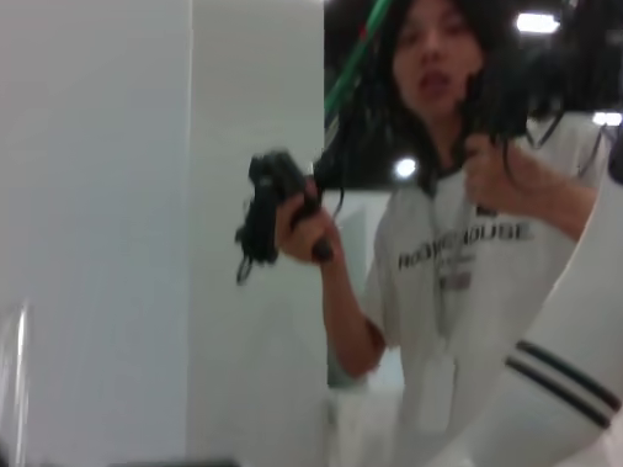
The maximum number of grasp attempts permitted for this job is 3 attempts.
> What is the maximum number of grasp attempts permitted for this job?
The maximum permitted is 3 attempts.
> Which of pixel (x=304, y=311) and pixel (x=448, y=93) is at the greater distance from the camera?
Pixel (x=304, y=311)
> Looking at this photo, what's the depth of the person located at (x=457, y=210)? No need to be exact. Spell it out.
One hundred eight centimetres
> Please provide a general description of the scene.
A person with dark hair and a white printed T-shirt stands on the right, holding up a black handheld device in each hand. Pale, plain panels fill the left side, and a white, rounded structure with two dark stripes extends across the lower right. Bright lights are visible against a dark background at the top right.
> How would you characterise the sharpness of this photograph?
The photograph is noticeably blurred throughout, with soft edges and little fine detail.
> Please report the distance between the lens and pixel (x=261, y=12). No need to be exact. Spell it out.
Two hundred thirteen centimetres
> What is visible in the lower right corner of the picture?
It is a smooth, white, rounded structure marked with two dark parallel stripes.
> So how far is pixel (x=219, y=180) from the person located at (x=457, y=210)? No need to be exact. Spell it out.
One hundred two centimetres
